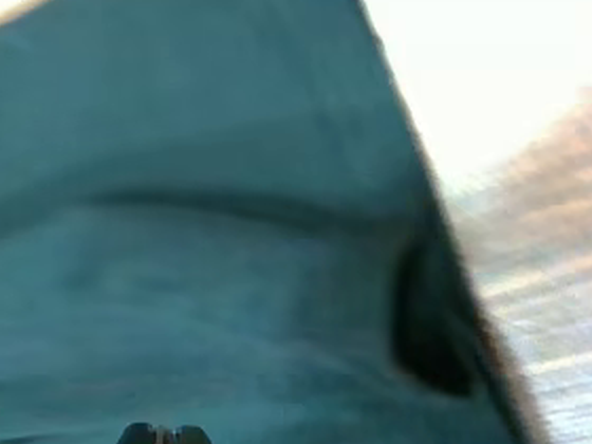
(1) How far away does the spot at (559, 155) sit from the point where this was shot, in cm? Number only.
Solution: 18.1
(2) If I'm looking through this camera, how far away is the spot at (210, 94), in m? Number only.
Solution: 0.194
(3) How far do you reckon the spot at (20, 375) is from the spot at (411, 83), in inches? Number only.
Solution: 6.3
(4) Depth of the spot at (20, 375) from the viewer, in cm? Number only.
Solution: 22.8
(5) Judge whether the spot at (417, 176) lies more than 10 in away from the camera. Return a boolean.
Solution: false
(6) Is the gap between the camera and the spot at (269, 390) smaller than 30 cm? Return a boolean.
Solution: true
